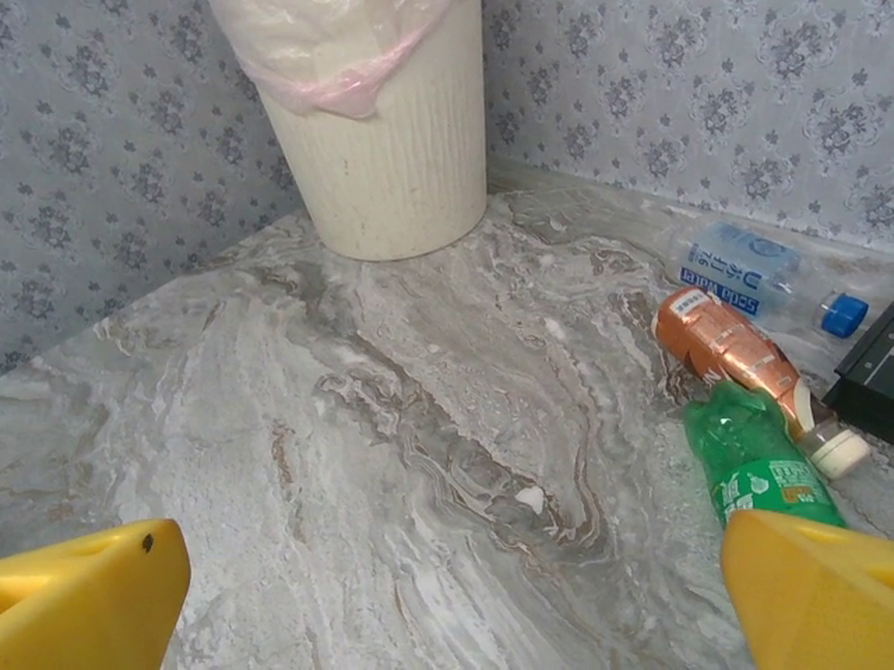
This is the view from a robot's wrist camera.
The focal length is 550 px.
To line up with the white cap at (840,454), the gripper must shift right.
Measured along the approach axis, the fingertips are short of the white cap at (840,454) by 20.9 cm.
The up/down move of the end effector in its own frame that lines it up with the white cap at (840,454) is 14.3 cm down.
